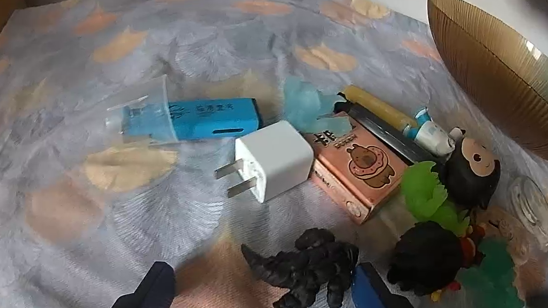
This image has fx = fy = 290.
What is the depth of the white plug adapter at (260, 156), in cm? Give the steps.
Actual span ≈ 3.1 cm
Edge pixels: (249, 134), (279, 193)
Span in the image = sqrt((279 - 249)^2 + (193 - 134)^2) = 66 px
Depth = focal length * actual span / span in the image = 290 * 3.1 / 66 = 13.6 cm
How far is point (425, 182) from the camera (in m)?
0.124
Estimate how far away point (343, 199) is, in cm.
13.6
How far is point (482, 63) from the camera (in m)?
0.154
